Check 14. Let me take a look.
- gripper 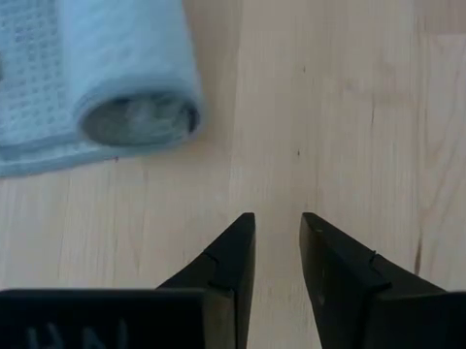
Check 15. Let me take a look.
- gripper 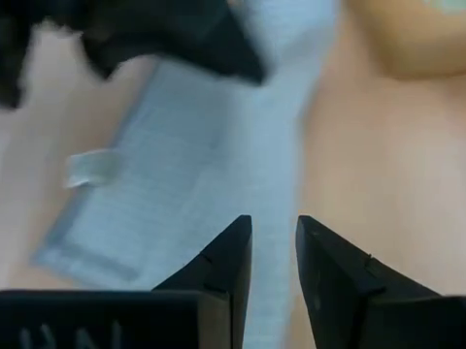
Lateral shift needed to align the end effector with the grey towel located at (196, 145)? Left 4.5cm.
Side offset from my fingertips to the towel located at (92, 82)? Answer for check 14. Left 7.5cm.
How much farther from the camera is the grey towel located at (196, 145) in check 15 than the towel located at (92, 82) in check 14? 8.4cm.
